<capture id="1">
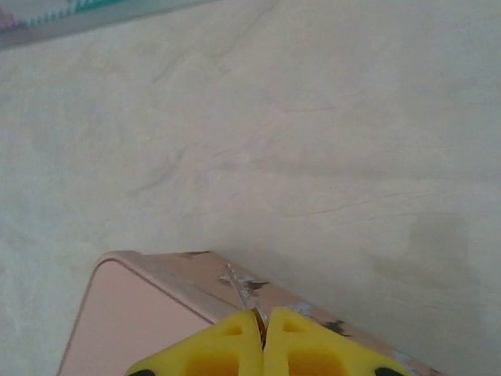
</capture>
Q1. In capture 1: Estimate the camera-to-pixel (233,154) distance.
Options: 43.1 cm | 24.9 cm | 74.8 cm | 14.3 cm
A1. 24.9 cm

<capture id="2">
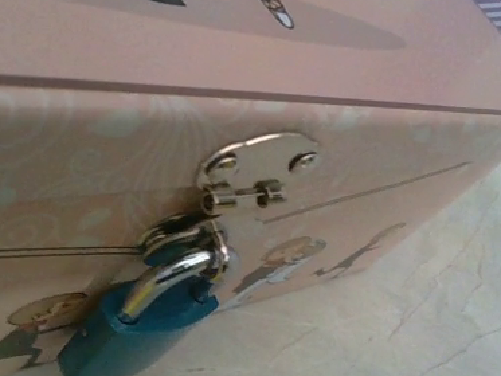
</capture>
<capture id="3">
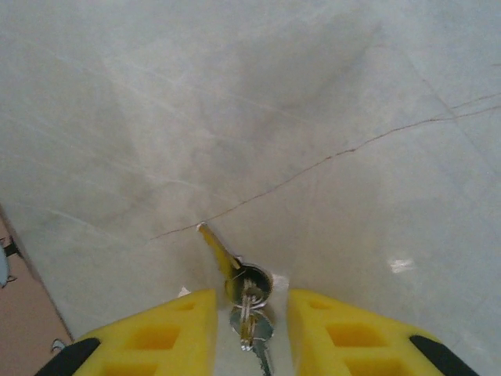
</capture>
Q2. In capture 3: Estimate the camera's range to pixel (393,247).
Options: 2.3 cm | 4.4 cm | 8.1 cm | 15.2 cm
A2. 8.1 cm

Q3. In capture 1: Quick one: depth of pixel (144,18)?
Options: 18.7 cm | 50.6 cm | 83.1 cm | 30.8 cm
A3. 30.8 cm

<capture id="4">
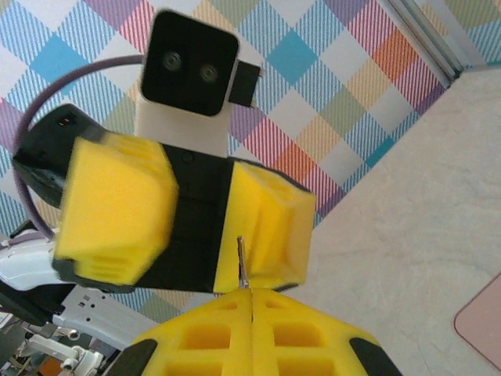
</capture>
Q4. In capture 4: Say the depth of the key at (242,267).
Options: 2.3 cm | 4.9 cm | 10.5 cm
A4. 10.5 cm

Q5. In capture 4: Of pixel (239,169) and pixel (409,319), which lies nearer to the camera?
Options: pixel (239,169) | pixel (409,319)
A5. pixel (239,169)

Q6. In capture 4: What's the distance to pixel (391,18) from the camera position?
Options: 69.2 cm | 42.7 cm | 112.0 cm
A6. 69.2 cm

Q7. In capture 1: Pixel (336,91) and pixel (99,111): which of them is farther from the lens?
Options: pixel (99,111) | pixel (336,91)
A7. pixel (99,111)

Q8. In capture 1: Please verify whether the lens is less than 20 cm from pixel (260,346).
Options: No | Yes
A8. Yes

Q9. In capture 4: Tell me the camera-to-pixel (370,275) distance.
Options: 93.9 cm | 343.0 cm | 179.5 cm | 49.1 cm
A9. 49.1 cm

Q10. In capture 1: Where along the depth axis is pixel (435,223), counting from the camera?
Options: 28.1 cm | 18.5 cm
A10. 18.5 cm

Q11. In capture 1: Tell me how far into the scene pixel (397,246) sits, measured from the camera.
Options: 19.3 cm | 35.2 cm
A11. 19.3 cm

